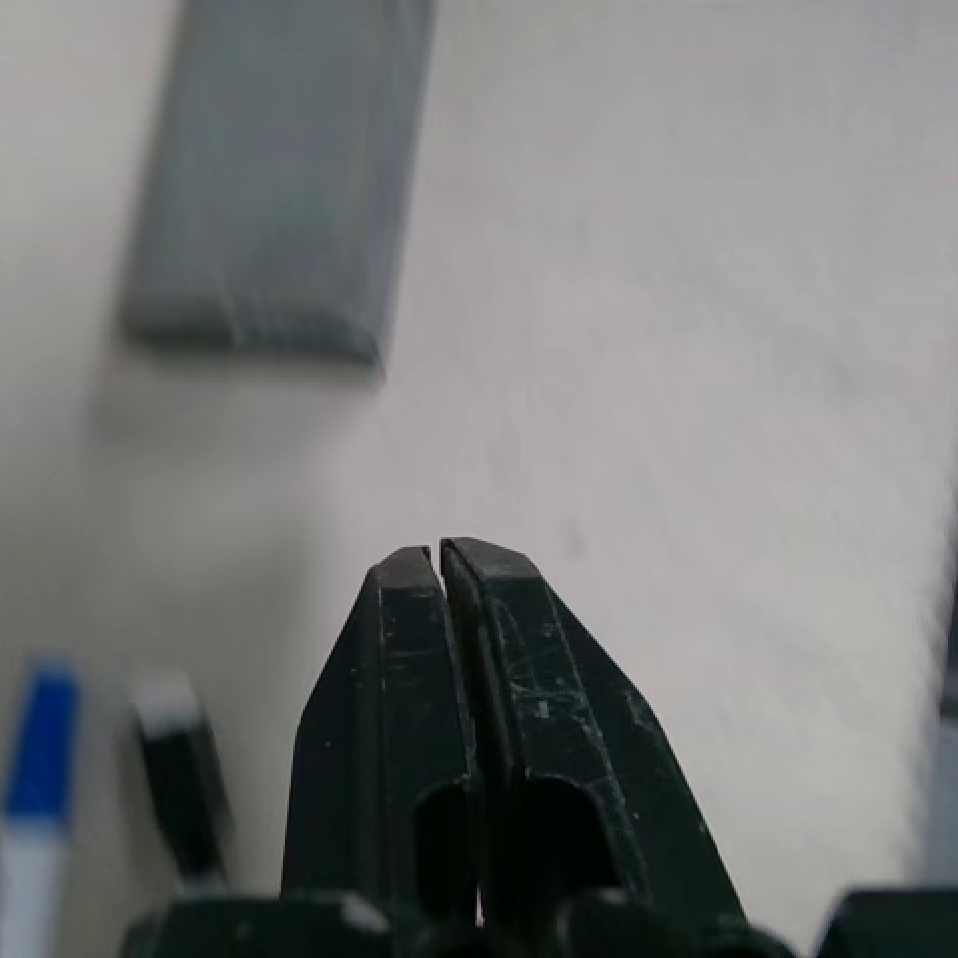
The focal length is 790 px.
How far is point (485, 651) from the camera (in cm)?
7.3
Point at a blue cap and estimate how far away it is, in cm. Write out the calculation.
Position in the image: (38, 789)
Opposite edges: (18, 739), (71, 745)
Apparent size = √((71 - 18)² + (745 - 739)²) = 53 px
Actual size ≈ 1.0 cm
Distance from the camera = focal length × actual size / apparent size = 790 × 1.0 / 53 = 14.9 cm
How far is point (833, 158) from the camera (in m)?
0.172
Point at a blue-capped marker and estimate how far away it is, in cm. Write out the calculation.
Position in the image: (30, 847)
Opposite edges: (2, 807), (69, 814)
Apparent size = √((69 - 2)² + (814 - 807)²) = 67 px
Actual size ≈ 1.2 cm
Distance from the camera = focal length × actual size / apparent size = 790 × 1.2 / 67 = 14.1 cm
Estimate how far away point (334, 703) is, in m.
0.069
